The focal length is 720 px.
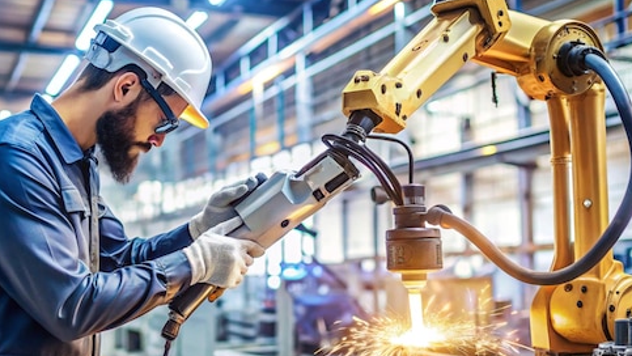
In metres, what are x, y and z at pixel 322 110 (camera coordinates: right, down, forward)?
(0.11, -1.13, 12.12)

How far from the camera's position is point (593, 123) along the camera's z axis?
2.06 meters

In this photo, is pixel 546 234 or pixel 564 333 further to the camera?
pixel 546 234

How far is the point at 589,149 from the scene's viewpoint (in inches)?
80.5

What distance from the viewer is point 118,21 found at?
2234 millimetres

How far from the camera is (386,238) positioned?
74.1 inches

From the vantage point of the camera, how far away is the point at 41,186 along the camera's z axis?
1820mm

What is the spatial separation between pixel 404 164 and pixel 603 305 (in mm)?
4601

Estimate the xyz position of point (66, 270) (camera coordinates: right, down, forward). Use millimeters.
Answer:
(-601, 222, 1725)

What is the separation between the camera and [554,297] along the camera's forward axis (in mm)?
2050

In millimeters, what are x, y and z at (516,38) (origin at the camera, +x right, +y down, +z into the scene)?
(561, -390, 2028)

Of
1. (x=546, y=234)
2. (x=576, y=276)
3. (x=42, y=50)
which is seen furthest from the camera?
(x=42, y=50)

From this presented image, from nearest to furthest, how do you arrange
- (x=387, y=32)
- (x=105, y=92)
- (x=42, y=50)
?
(x=105, y=92), (x=387, y=32), (x=42, y=50)

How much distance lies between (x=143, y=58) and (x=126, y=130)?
219mm

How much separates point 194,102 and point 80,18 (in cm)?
879

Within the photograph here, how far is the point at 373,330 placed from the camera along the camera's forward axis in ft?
10.9

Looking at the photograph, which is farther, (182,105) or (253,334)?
(253,334)

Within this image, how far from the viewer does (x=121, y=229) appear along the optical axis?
2.50m

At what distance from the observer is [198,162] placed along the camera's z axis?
55.8 feet

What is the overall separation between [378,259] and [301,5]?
356 centimetres

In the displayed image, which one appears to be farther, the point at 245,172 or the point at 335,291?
the point at 245,172

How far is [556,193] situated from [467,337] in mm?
826

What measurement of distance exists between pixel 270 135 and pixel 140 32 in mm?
12297
